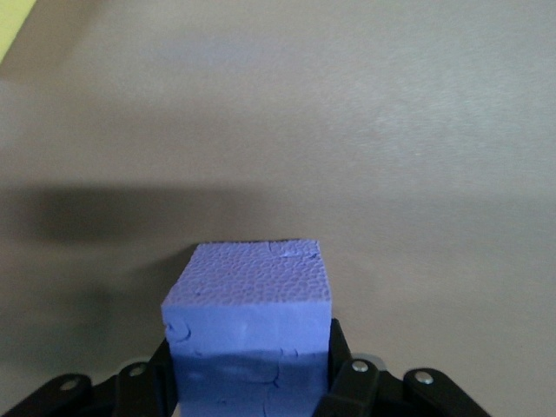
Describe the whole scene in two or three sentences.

A blue-purple block with a textured top sits between two black gripper fingers at the bottom of the view. Behind it is a plain greyish-beige surface with soft shadows on the left. A bit of something yellow shows in the top left corner.

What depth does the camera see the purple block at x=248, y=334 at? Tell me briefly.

Somewhere near 121 mm.

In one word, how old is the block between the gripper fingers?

Unknown

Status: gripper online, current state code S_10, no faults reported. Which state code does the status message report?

State code S_10

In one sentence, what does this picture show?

The picture shows a blue-purple block between the black fingers of a gripper, against a plain greyish-beige surface.

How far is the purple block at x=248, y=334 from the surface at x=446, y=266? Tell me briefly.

Looks like 115 mm.

